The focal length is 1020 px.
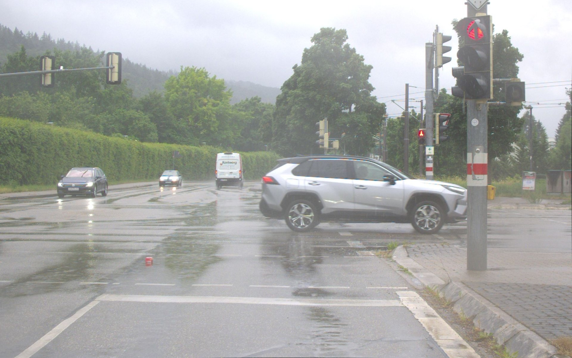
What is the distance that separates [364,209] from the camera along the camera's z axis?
2186 centimetres

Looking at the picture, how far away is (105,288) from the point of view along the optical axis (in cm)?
1230

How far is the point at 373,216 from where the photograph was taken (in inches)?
861

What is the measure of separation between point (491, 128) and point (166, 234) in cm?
3287

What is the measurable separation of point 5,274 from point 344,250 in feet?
30.9

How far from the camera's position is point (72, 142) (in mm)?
67943

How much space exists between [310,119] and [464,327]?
164 feet

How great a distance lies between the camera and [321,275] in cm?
2190

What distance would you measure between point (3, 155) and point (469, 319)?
49.9m

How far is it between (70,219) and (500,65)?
2920 centimetres

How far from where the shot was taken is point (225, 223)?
73.1ft

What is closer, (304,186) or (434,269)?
(434,269)

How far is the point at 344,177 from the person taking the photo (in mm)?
22938

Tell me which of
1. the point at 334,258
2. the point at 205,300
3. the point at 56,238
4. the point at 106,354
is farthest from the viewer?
the point at 334,258

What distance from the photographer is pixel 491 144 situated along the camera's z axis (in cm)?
5180

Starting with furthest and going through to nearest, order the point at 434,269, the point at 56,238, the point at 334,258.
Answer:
the point at 334,258 → the point at 56,238 → the point at 434,269

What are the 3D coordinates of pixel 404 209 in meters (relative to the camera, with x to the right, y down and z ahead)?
(2.56, 0.73, 21.71)

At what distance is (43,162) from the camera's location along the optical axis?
200ft

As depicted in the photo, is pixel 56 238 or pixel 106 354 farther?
pixel 56 238

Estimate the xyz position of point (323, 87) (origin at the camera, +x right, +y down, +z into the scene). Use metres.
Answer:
(2.27, -5.09, 59.61)

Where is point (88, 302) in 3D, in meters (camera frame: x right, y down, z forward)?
(-2.12, 1.36, 11.07)

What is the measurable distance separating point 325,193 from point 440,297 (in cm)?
1061

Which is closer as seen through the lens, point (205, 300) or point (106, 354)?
point (106, 354)
